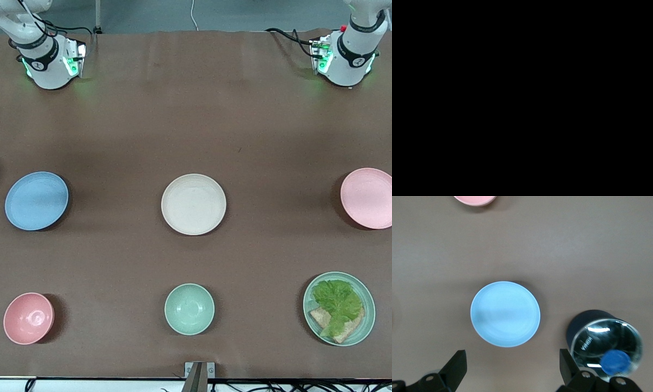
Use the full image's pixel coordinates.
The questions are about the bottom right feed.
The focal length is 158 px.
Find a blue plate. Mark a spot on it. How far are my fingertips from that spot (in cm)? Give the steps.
Where the fingertips would meet: at (513, 352), depth ≈ 16.4 cm
Blue plate: at (505, 314), depth ≈ 46.9 cm
Ahead = object depth - fingertip depth = 46.9 - 16.4 = 30.5 cm
Right of the fingertips ≈ -4.2 cm
Down from the fingertips ≈ -0.1 cm
Total distance = √(ahead² + right² + down²) = √(30.5² + (-4.2)² + (-0.1)²) = 30.8 cm
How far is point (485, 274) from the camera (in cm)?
45.3
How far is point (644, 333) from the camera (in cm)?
45.6
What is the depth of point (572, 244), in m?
0.421
